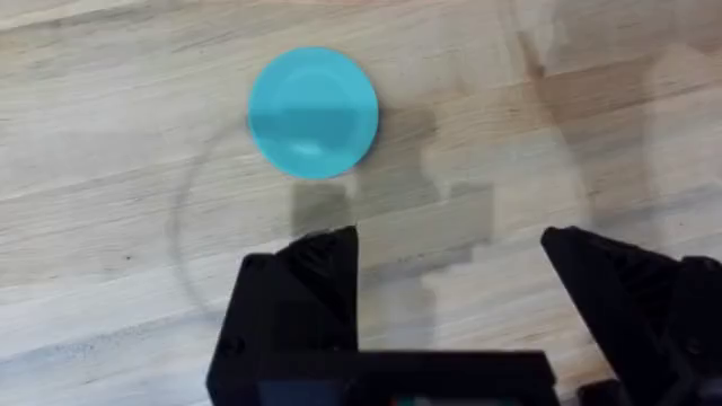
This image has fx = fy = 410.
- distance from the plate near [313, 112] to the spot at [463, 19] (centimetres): 16.1
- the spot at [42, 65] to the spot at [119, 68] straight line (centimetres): 6.3
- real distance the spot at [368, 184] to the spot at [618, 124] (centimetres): 25.1
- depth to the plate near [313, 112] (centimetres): 37.1
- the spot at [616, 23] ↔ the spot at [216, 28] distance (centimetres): 36.9
